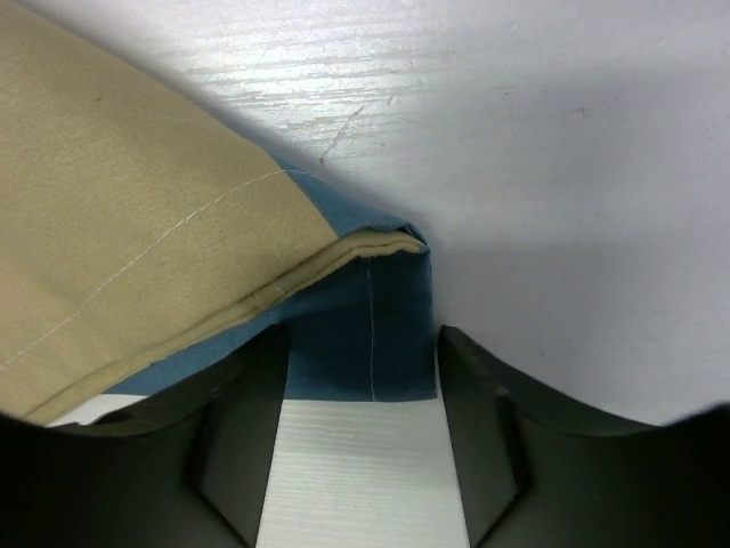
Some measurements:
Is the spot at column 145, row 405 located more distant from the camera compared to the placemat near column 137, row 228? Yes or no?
No.
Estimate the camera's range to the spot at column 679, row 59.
117 mm.
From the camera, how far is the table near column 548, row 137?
125 mm.
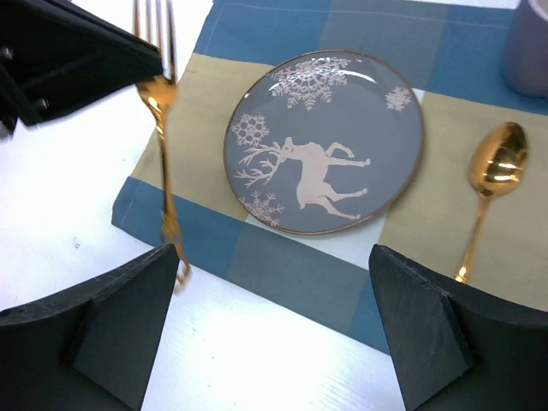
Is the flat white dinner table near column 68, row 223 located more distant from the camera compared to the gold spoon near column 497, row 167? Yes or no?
Yes.
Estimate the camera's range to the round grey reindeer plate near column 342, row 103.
369 mm.
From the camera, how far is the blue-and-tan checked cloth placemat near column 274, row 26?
437 mm.
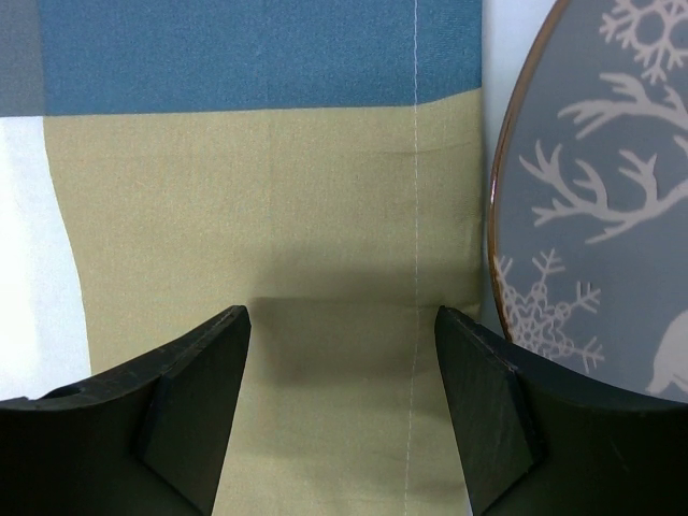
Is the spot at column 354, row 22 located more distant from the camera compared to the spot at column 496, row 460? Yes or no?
Yes.
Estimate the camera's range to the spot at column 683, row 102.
119 mm.
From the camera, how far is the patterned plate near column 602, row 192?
124 mm.
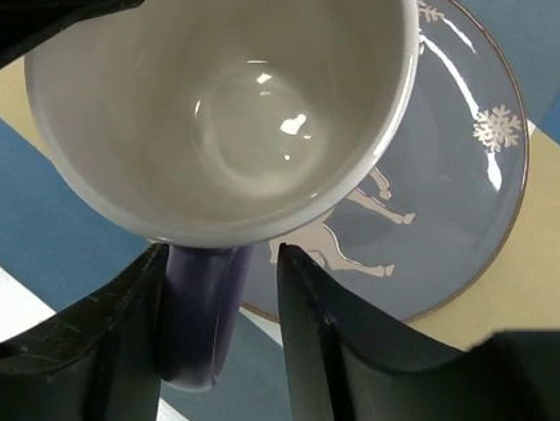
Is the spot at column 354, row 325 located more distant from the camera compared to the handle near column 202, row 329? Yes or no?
No.
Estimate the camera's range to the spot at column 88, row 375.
66 mm.
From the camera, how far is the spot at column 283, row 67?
171 mm.
